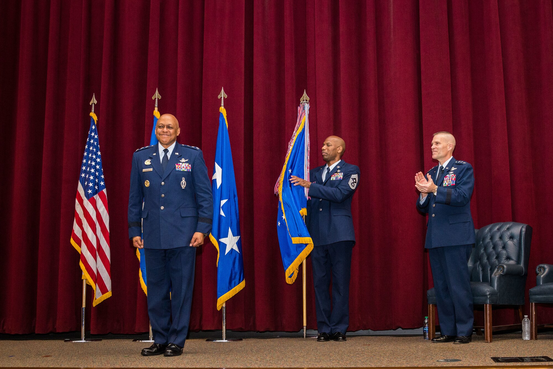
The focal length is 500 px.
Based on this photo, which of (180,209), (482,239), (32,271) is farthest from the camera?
(32,271)

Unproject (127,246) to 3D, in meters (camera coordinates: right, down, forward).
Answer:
(-1.53, 0.63, 5.15)

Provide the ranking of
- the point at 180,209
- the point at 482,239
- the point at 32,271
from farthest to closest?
the point at 32,271 → the point at 482,239 → the point at 180,209

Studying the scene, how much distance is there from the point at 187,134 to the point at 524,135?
3379mm

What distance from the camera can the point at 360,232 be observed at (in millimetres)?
4957

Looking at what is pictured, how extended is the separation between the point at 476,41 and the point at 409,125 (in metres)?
1.15

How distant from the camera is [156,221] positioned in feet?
11.1

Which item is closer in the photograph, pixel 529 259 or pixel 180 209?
pixel 180 209

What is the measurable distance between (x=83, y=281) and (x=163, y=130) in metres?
1.97

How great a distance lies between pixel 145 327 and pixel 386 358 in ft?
8.79

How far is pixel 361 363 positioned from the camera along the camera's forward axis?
291cm

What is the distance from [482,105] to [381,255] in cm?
182

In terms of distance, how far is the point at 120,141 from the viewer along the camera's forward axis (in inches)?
211

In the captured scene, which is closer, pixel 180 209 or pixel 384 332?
pixel 180 209

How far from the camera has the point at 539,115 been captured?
500 centimetres

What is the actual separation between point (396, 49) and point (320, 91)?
2.88ft

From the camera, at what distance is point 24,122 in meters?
5.43

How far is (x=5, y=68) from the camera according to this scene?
5641mm

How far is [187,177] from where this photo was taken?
3492 millimetres

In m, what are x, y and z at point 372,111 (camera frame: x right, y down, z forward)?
(0.97, -0.74, 5.11)

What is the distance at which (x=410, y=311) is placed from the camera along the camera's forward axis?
4.73 metres

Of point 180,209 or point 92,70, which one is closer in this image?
point 180,209

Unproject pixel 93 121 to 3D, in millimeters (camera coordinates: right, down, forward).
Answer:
(-1838, -633, 5062)
